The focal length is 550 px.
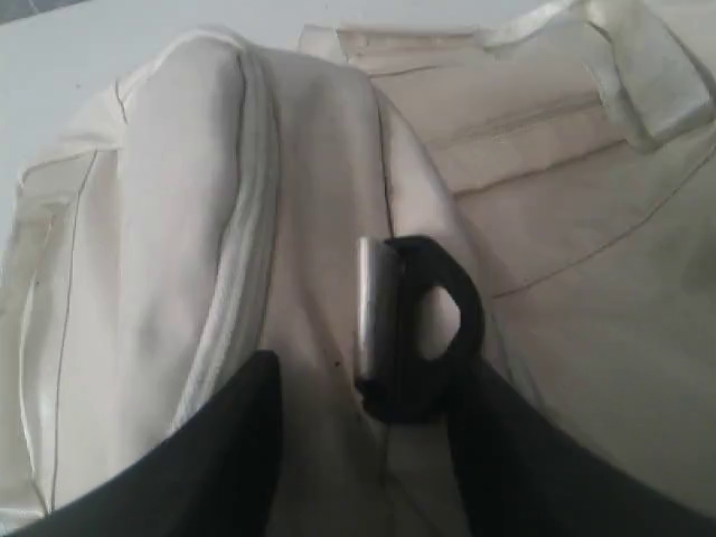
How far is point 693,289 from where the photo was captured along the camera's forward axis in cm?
27.3

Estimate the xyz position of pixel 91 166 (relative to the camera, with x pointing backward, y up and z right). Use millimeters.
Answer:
(-261, 36, -125)

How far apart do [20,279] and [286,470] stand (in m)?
0.187

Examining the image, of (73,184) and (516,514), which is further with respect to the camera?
(73,184)

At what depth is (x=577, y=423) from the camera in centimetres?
24.7

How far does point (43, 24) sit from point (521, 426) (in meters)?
0.498

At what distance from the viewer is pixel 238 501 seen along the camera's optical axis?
8.4 cm

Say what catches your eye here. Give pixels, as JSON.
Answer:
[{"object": "black plastic strap ring", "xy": [432, 323]}]

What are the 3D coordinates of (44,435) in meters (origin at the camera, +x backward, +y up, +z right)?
(-0.225, -0.078, -0.126)

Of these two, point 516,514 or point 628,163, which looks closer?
point 516,514

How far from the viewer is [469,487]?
0.102 meters

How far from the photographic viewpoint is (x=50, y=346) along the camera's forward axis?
235mm

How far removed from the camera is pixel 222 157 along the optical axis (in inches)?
5.18

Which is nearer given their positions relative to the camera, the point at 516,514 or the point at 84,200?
the point at 516,514

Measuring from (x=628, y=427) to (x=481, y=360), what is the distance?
6.89 inches

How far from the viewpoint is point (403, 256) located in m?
0.130

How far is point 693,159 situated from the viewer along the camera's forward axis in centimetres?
31.3

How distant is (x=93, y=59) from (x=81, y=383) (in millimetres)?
287
